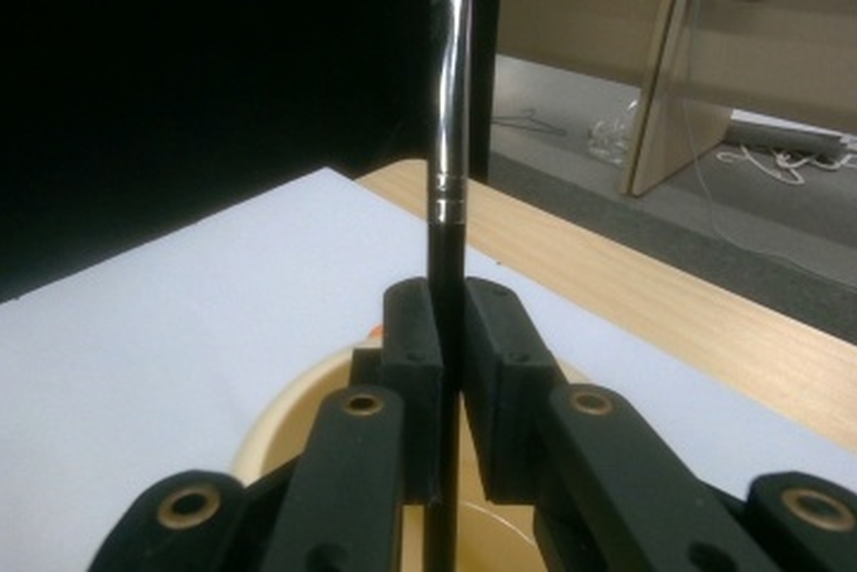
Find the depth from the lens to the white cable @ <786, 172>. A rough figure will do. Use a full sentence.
The z-distance from the camera to the white cable @ <786, 172> is 176 cm.
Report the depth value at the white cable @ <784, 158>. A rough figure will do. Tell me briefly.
The depth of the white cable @ <784, 158> is 184 cm.
